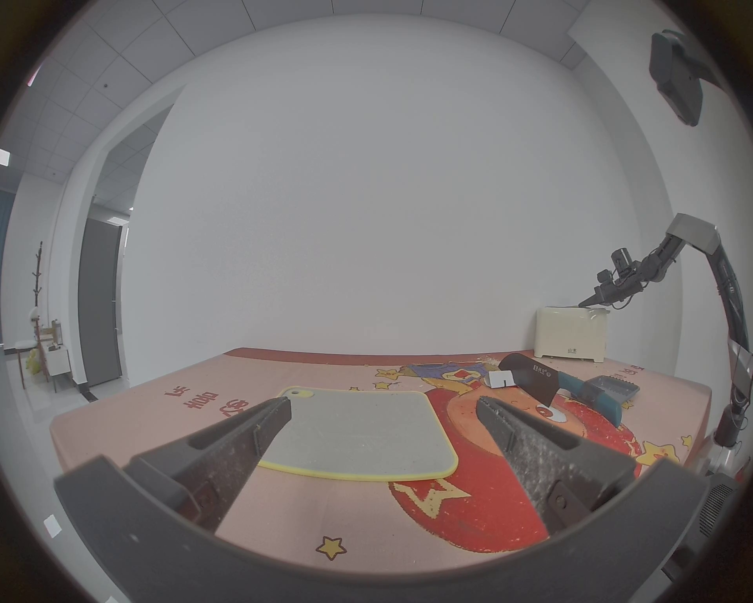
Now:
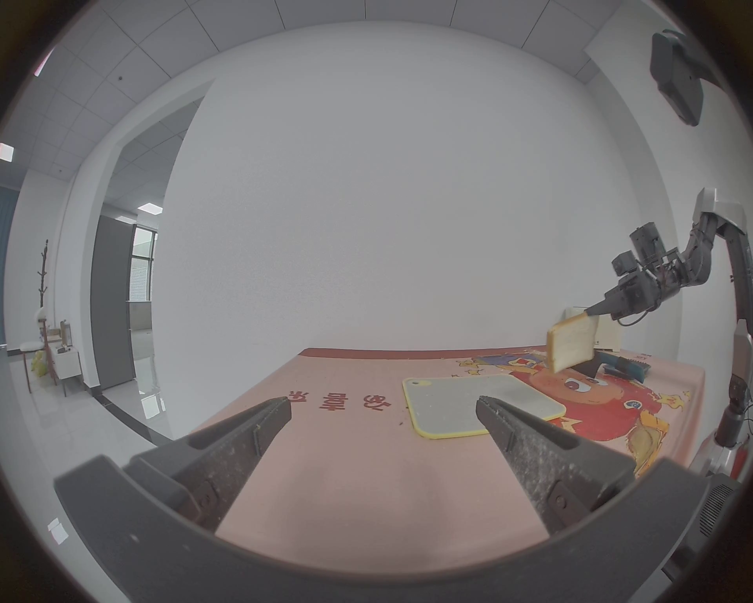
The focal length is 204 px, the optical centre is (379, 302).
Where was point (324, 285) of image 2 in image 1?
[254, 284]
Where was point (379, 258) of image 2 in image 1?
[307, 254]
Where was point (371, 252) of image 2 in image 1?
[300, 248]
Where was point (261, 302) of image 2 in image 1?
[201, 301]
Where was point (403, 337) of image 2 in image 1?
[332, 340]
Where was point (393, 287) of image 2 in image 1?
[321, 285]
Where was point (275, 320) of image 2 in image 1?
[212, 319]
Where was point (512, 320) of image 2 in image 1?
[465, 322]
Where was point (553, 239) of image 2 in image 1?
[521, 226]
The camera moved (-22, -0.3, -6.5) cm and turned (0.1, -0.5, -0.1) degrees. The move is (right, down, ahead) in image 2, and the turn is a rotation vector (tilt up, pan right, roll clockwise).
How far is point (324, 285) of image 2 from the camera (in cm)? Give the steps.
In image 1: (254, 284)
Lens distortion: too large to triangulate
Depth ≈ 67.6 cm
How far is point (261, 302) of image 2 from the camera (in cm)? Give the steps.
In image 1: (201, 301)
Lens distortion: too large to triangulate
Depth ≈ 66.8 cm
